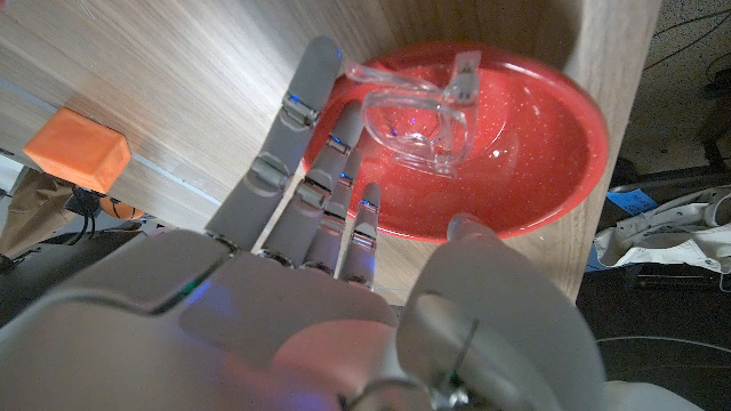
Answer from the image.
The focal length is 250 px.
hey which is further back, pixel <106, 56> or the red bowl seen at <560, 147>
pixel <106, 56>
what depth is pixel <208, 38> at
16.5 cm
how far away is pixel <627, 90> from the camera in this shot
13.8 cm
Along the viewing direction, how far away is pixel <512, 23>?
12.3 cm
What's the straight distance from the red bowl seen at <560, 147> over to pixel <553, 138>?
0.6 cm
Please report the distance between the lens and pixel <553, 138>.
13.7 cm
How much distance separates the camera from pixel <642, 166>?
126.1 cm
